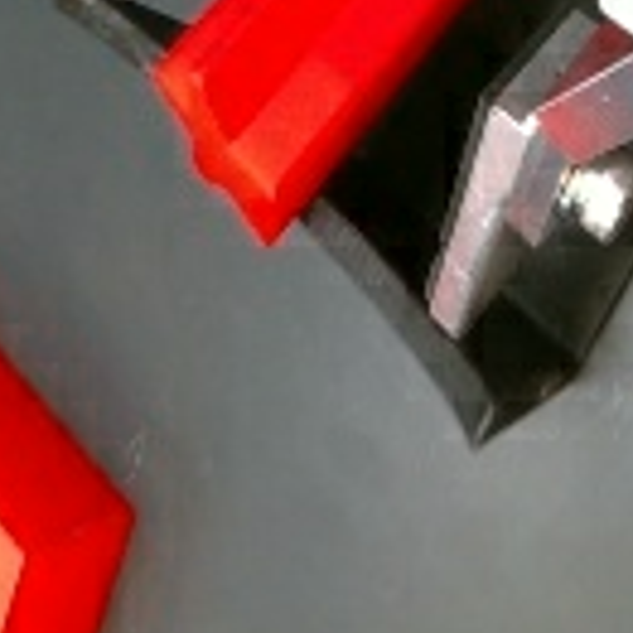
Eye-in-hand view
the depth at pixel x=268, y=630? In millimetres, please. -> 235
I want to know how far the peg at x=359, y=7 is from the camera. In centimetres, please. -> 14.3
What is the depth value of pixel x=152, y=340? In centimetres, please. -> 25.3
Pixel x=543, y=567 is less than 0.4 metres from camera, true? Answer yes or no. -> Yes
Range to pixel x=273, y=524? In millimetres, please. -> 233
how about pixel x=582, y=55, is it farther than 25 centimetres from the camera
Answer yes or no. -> No
